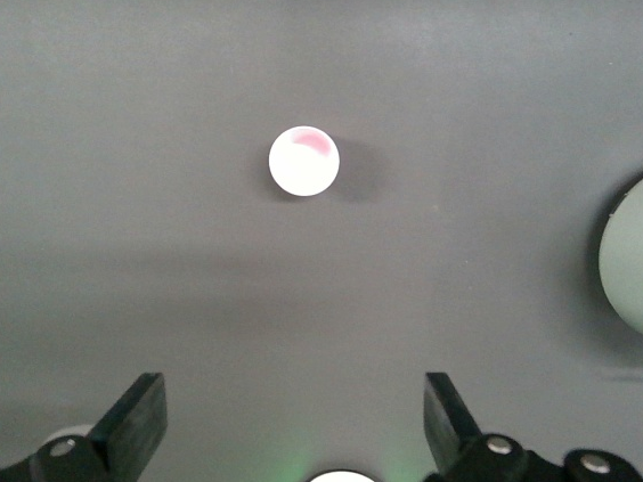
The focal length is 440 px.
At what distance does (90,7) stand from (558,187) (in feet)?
2.05

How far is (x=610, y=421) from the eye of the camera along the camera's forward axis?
25.39 inches

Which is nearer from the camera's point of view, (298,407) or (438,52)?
(438,52)

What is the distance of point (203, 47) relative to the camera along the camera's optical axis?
1.758 ft

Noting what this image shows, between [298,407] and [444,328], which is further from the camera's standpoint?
[298,407]

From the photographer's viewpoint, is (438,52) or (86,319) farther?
(86,319)

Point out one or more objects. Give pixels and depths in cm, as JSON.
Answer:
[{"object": "cup", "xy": [303, 163], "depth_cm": 54.9}]

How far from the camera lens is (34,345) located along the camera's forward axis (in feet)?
2.16

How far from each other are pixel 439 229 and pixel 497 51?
227mm

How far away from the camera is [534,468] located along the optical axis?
0.336 feet

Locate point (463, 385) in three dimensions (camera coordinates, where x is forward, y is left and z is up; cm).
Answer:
(64.1, -20.5, -20.9)

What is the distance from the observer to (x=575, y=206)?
0.57m

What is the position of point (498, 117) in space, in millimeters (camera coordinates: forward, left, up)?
(542, -219, 152)

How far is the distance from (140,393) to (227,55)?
49.3 centimetres

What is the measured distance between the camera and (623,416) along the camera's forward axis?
0.64 meters

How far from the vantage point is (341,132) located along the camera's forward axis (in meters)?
0.56

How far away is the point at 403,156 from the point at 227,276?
0.29 metres

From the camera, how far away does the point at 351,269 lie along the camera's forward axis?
23.75 inches
